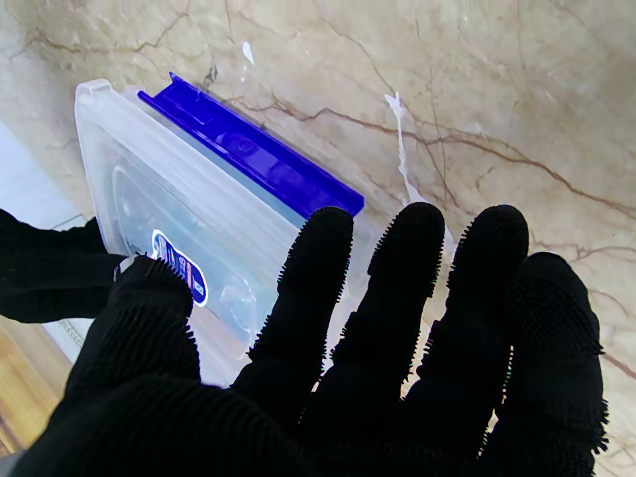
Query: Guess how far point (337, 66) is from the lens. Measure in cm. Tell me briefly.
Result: Looks like 18.6 centimetres.
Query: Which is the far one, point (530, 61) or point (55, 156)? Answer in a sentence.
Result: I think point (55, 156).
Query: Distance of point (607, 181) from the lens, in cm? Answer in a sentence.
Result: Point (607, 181) sits about 13.3 centimetres away.
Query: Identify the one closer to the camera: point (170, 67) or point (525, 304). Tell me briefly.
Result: Point (525, 304), by the look of it.
